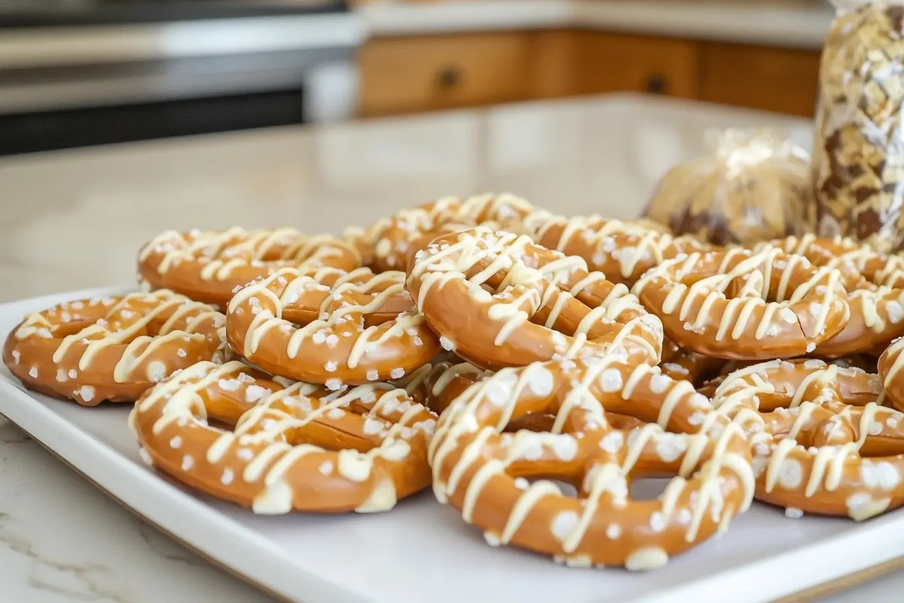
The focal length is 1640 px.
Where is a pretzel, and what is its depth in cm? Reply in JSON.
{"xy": [589, 463], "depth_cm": 42.0}
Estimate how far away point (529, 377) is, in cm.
43.1
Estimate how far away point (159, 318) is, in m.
0.498
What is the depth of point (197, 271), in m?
0.517
